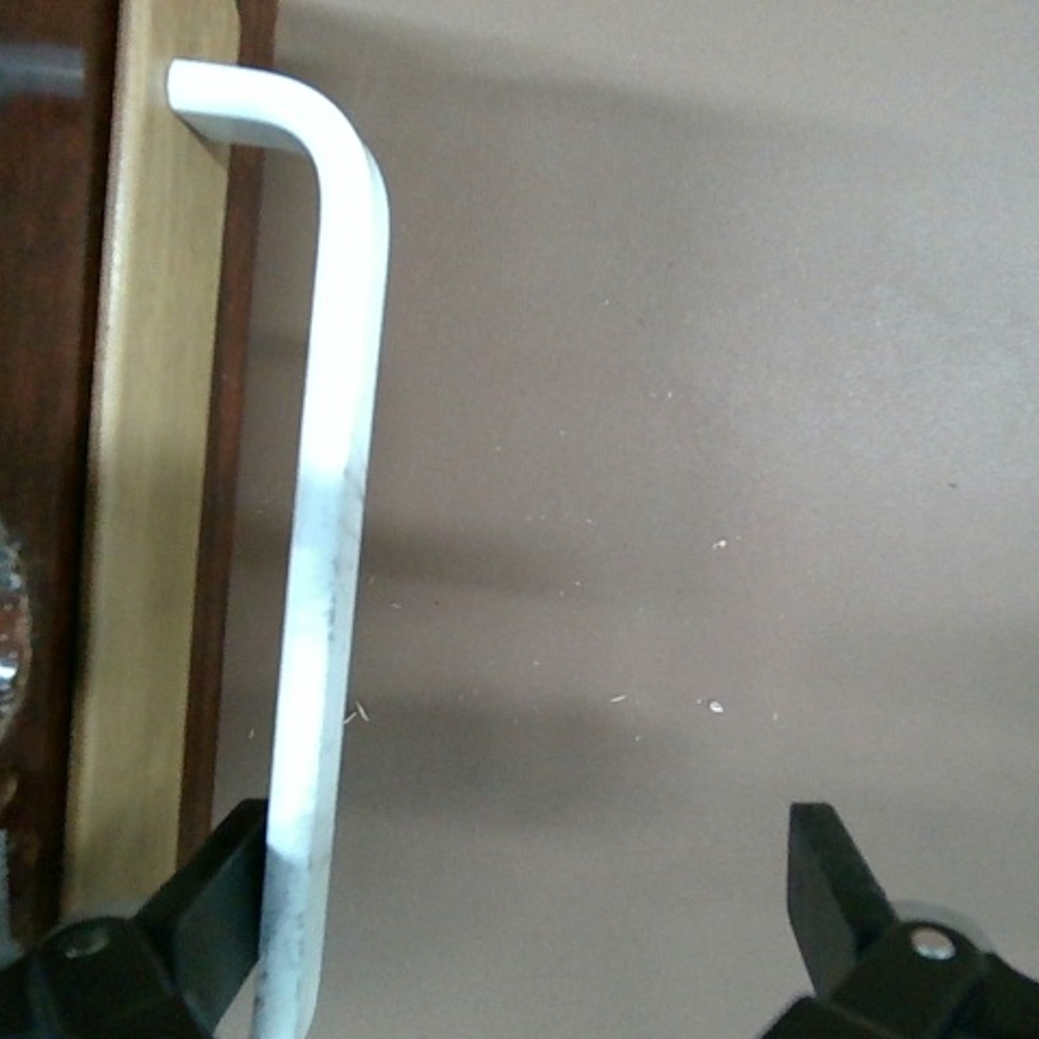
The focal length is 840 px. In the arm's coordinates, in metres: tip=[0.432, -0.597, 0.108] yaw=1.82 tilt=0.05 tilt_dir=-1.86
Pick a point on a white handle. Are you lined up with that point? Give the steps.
White handle: pixel (232, 107)
Where the gripper would land: (580, 689)
Error right in the image ≈ -0.042 m
Error up in the image ≈ 0.131 m
Image right, in the arm's axes = (cos(yaw), sin(yaw)) = (cos(1.82), sin(1.82)) = (-0.247, 0.969)
Image up, in the arm's axes = (-sin(yaw), cos(yaw)) = (-0.969, -0.247)
Move = error right * image right + error up * image up = -0.042 * (-0.247, 0.969) + 0.131 * (-0.969, -0.247) = (-0.117, -0.073) m
Goal = tip + move = (0.432, -0.597) + (-0.117, -0.073) = (0.315, -0.670) m
Distance to move = sqrt((-0.117)^2 + (-0.073)^2) = 0.138 m
Lined up (within 0.02 m)? 0.138 >= 0.02, so no
